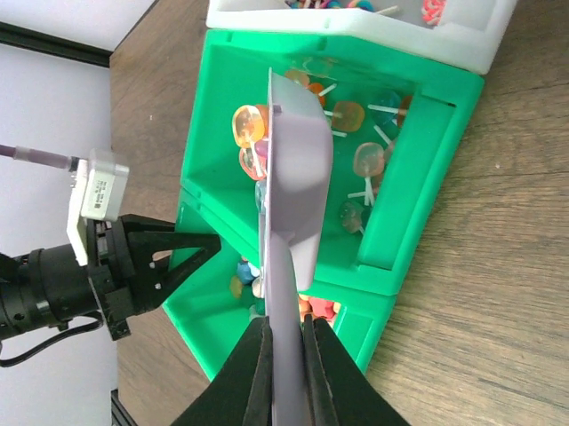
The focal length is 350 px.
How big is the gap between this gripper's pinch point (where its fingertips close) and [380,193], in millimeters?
108

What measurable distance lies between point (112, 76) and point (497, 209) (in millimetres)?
737

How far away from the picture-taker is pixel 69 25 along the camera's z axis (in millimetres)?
629

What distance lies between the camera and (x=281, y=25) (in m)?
0.186

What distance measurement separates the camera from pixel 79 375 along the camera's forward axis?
2.353 ft

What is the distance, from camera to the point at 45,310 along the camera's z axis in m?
0.241

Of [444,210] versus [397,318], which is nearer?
[444,210]

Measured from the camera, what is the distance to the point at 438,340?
20.7 centimetres

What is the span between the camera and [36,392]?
0.670m

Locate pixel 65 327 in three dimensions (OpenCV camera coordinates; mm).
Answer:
(-169, 89, 266)

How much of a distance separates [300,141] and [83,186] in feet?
0.576

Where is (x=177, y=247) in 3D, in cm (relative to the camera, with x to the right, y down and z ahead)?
(-8.5, 2.8, 28.0)

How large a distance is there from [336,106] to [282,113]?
0.137 meters

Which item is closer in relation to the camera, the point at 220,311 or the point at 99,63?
the point at 220,311

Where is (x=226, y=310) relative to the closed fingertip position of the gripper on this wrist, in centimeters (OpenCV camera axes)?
(-5.5, 5.7, 23.0)

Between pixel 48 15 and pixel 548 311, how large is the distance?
0.793 meters

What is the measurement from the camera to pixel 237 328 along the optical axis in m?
0.303

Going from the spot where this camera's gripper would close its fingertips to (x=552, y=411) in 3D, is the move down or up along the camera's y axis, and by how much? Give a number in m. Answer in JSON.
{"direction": "down", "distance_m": 0.062}

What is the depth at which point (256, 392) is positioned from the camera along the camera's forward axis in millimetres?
60

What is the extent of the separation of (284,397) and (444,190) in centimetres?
16.9

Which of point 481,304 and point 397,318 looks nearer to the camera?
point 481,304

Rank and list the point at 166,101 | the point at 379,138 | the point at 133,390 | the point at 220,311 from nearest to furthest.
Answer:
the point at 379,138 < the point at 220,311 < the point at 166,101 < the point at 133,390

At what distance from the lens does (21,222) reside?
65.3cm

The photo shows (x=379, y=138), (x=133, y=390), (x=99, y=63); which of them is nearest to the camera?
(x=379, y=138)

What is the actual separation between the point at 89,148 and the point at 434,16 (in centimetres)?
72.8

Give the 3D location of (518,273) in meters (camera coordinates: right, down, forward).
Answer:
(0.120, 0.031, 0.175)

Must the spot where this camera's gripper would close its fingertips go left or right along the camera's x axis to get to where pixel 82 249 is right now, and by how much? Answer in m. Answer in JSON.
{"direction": "left", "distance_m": 0.141}
